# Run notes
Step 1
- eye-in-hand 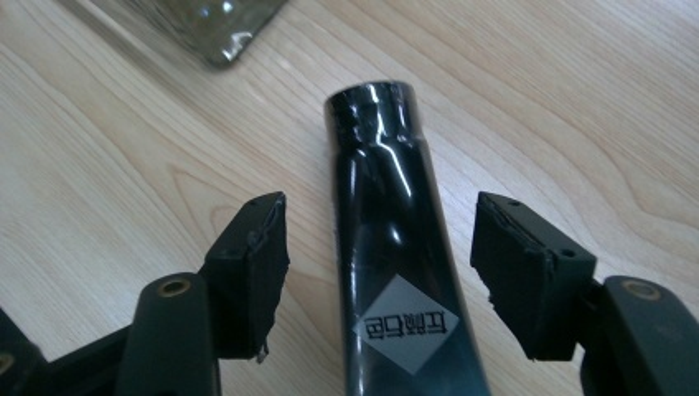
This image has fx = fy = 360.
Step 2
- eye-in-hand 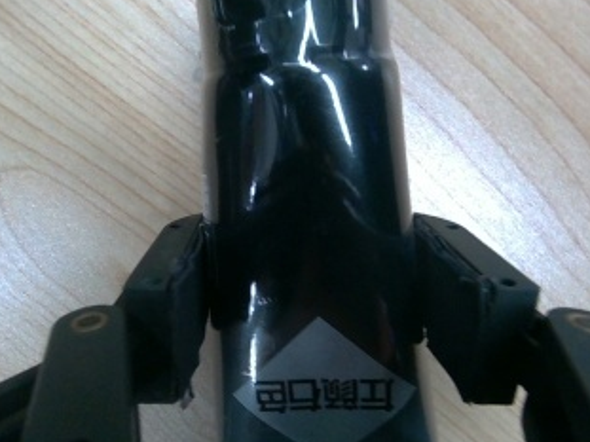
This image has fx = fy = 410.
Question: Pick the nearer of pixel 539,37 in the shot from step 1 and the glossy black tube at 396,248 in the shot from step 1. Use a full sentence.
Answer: Of the two, pixel 539,37 in the shot from step 1 and the glossy black tube at 396,248 in the shot from step 1, the one nearest the camera is the glossy black tube at 396,248 in the shot from step 1.

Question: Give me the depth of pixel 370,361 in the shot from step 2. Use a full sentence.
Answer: The camera is separated from pixel 370,361 in the shot from step 2 by 8 cm.

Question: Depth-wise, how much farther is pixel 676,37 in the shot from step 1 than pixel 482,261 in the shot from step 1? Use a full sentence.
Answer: Behind pixel 482,261 in the shot from step 1, at a greater camera distance, sits pixel 676,37 in the shot from step 1, by 7 cm.

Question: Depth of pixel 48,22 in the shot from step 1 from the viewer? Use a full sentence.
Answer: The depth at pixel 48,22 in the shot from step 1 is 19 cm.

